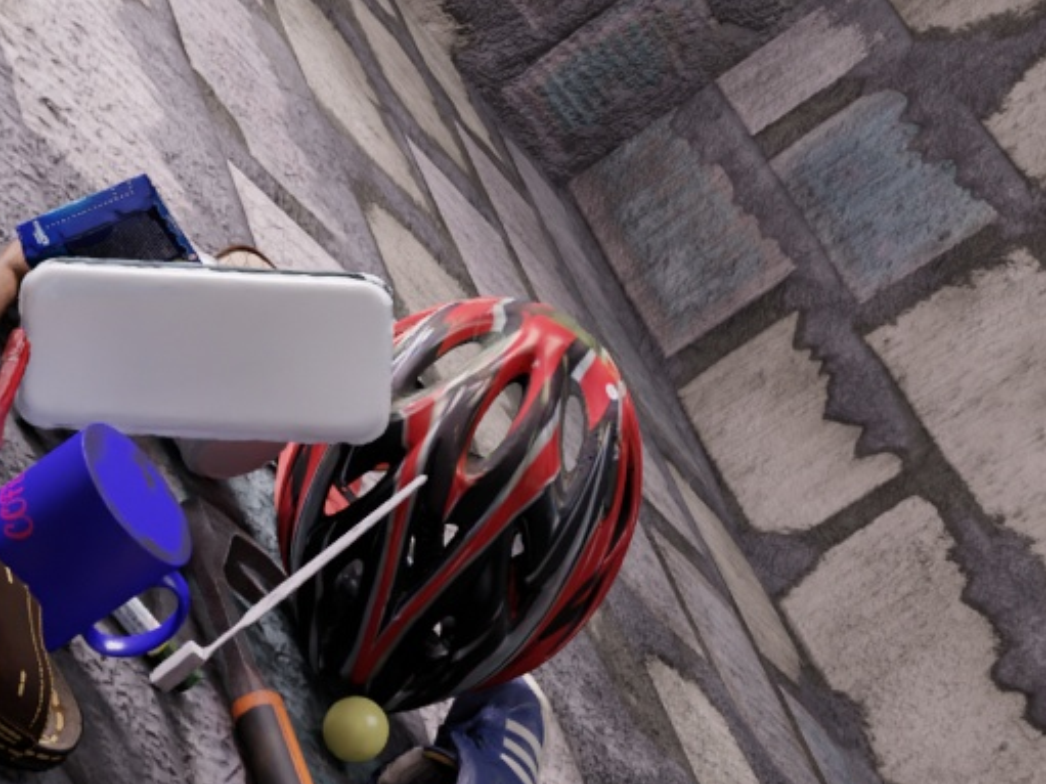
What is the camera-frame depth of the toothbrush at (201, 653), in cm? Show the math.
Opposite edges: (156, 688), (414, 478)
True span parallel to the image plane ≈ 17.0 cm
Span in the image = √((414 − 156)² + (688 − 478)²) = 333 px
Focal length ≈ 1880 px
Depth = focal length × true span ÷ span in the image = 1880 × 17.0 ÷ 333 = 96.0 cm
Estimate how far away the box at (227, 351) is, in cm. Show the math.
Opposite edges: (28, 339), (392, 359)
True span parallel to the image plane ≈ 20.9 cm
Span in the image = √((392 − 28)² + (359 − 339)²) = 365 px
Depth = focal length × true span ÷ span in the image = 1880 × 20.9 ÷ 365 = 107.6 cm
